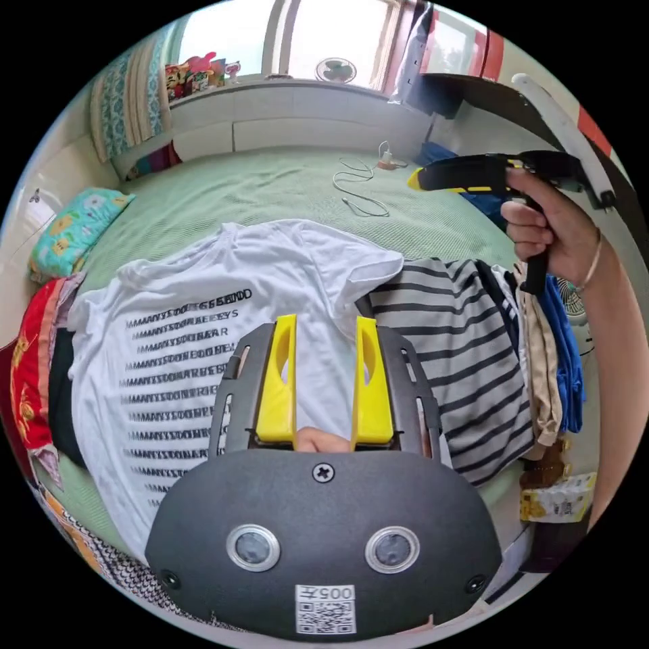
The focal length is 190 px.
how far away is point x=231, y=240 from the camera in this shot Answer: ~0.323 m
Find how much deeper point x=389, y=207 is than point x=437, y=287 in this image. Answer: ~0.205 m
How far apart are point x=320, y=161 and point x=463, y=374 in real space, point to point? Answer: ~0.992 m
please estimate depth for point x=314, y=215 Answer: ~0.428 m
